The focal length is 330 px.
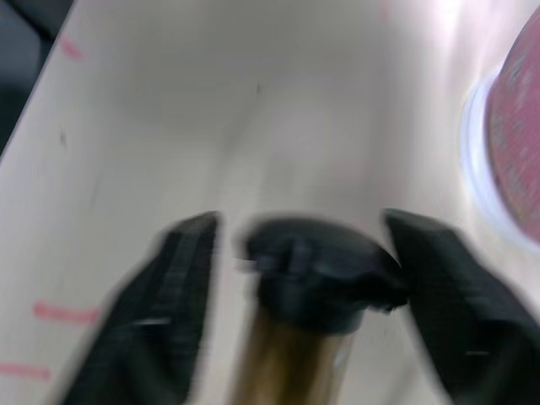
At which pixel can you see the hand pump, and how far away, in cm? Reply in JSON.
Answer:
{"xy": [291, 355], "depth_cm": 8.0}

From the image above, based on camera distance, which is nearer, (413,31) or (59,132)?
(59,132)

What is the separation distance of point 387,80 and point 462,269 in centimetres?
14.6

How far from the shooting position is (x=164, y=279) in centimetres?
6.8

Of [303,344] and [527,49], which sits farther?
[527,49]

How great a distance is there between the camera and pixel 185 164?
0.142m

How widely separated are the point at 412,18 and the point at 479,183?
0.108 metres

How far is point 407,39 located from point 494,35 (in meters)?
0.079

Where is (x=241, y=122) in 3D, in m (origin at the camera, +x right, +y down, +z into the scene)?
(-0.013, -0.036, 0.152)

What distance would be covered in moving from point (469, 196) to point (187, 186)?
15.5 centimetres

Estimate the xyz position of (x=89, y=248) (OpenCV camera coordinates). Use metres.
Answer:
(-0.070, 0.019, 0.127)

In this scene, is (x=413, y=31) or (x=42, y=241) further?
(x=413, y=31)

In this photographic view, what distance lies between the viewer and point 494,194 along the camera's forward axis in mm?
175

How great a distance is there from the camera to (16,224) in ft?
0.393

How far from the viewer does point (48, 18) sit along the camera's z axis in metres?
0.126

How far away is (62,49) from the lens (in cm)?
13.2

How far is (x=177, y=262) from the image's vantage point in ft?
0.236

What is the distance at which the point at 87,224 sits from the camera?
0.128 m
